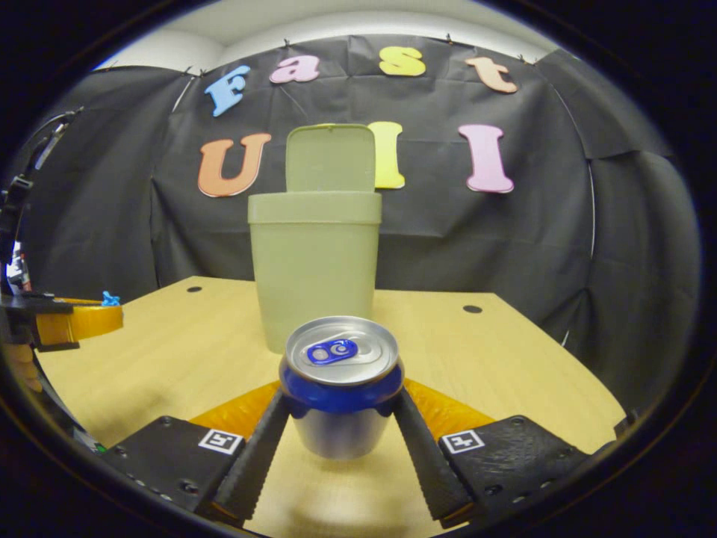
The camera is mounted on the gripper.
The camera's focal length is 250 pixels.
| sensor-to-spot at pixel (419, 238) distance (centimeters) | 73.5 |
| the spot at pixel (434, 182) observed depth (centimeters) | 69.7 |
| range to the spot at pixel (213, 305) (centimeters) | 54.2 |
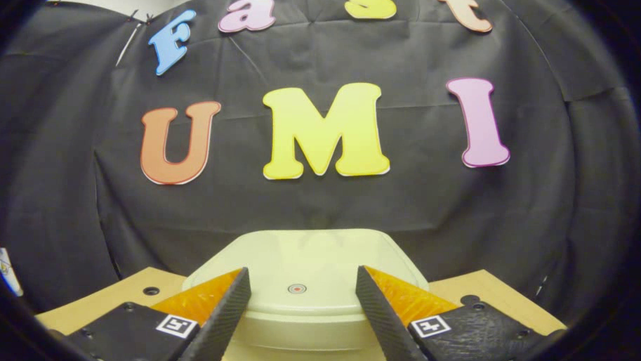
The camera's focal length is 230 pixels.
| sensor-to-spot at pixel (262, 95) distance (centimeters) | 61.4 |
| the spot at pixel (130, 267) observed depth (centimeters) | 57.6 |
| range to the spot at pixel (291, 100) (centimeters) | 60.7 |
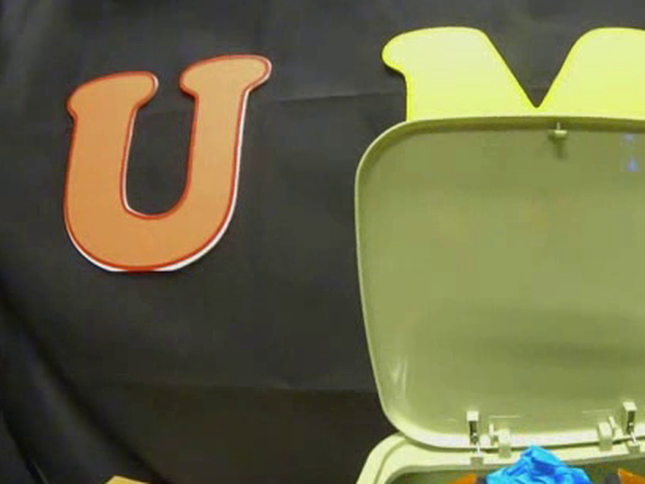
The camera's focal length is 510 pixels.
| sensor-to-spot at pixel (423, 122) distance (centimeters) | 22.9 |
| the spot at pixel (290, 191) observed depth (centimeters) | 60.2 |
| range to the spot at pixel (295, 194) (centimeters) | 60.1 |
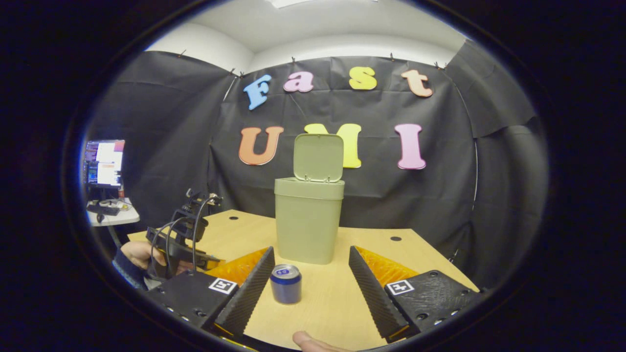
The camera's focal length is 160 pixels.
| sensor-to-spot at pixel (288, 297) distance (centimeters) | 22.0 |
| the spot at pixel (364, 200) observed depth (centimeters) | 80.9 |
| range to the spot at pixel (226, 214) (centimeters) | 81.8 |
